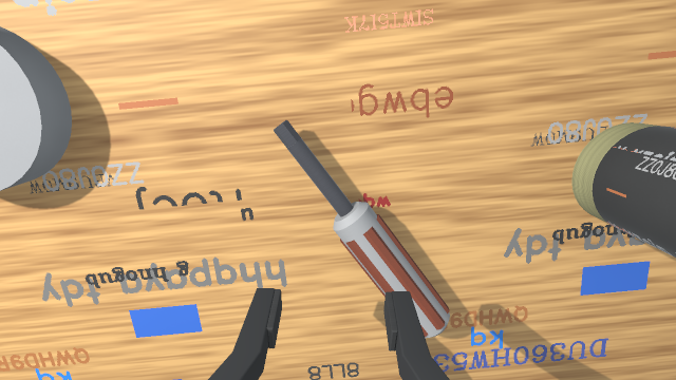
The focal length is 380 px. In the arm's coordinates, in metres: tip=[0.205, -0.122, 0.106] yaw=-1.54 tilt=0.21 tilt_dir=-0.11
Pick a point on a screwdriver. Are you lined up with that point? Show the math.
Screwdriver: at (371, 241)
Where the gripper would land: (331, 245)
Offset right in the image ~ 0.017 m
Offset up in the image ~ 0.012 m
Image right, in the arm's axes = (cos(yaw), sin(yaw)) = (cos(-1.54), sin(-1.54)) = (0.031, -1.000)
Image up, in the arm's axes = (-sin(yaw), cos(yaw)) = (1.000, 0.031)
Move = offset right * image right + offset up * image up = 0.017 * (0.031, -1.000) + 0.012 * (1.000, 0.031) = (0.013, -0.017) m
New position = tip + move = (0.205, -0.122) + (0.013, -0.017) = (0.218, -0.139) m
Length of the move = sqrt(0.013**2 + (-0.017)**2) = 0.021 m
Lined up (within 0.02 m)? 0.021 >= 0.02, so no
